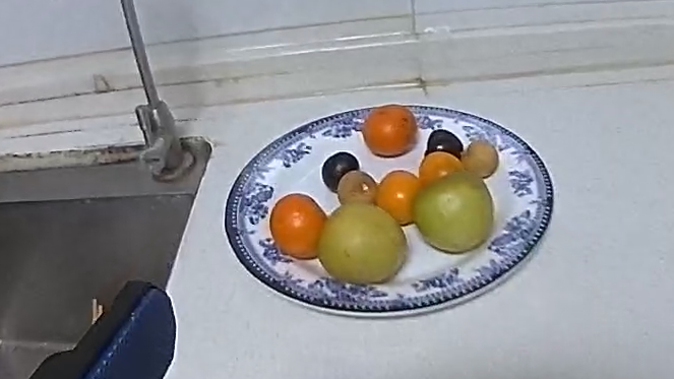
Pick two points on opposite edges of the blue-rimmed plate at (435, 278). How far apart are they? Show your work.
True size ≈ 21.4 cm
Edges: (226, 218), (552, 203)
Size in the image = √((552 − 226)² + (218 − 203)²) = 326 px
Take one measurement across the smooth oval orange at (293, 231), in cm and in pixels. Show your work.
True size ≈ 3.8 cm
Edges: (288, 255), (303, 194)
Size in the image = √((303 − 288)² + (255 − 194)²) = 63 px
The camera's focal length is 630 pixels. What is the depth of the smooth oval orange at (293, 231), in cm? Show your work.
Distance = focal length × true size ÷ size in the image = 630 × 3.8 ÷ 63 = 38.0 cm
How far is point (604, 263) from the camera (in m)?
0.359
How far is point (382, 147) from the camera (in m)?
0.454
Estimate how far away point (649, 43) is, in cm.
56.8
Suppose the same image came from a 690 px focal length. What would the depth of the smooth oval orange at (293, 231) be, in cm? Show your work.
Distance = focal length × true size ÷ size in the image = 690 × 3.8 ÷ 63 = 41.6 cm
